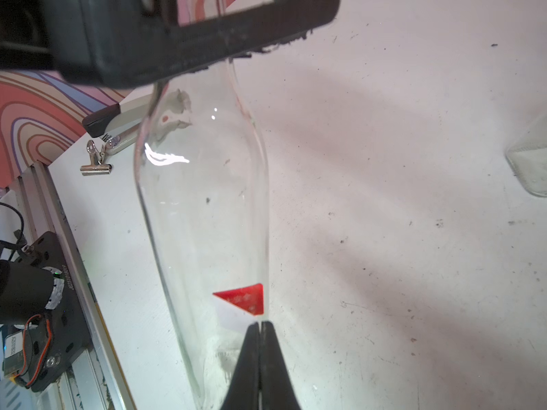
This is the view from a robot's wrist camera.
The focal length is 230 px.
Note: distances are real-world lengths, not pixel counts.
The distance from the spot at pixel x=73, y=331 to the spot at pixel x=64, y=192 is 24cm.
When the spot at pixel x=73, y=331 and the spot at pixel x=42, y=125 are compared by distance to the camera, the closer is the spot at pixel x=73, y=331.
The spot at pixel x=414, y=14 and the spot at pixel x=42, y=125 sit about 69cm from each other.
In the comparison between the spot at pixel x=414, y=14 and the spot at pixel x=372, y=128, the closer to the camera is the spot at pixel x=372, y=128.
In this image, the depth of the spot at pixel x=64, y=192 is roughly 39cm.
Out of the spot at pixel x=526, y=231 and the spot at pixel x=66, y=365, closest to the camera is the spot at pixel x=526, y=231.
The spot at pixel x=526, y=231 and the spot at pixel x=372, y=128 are 17cm apart.
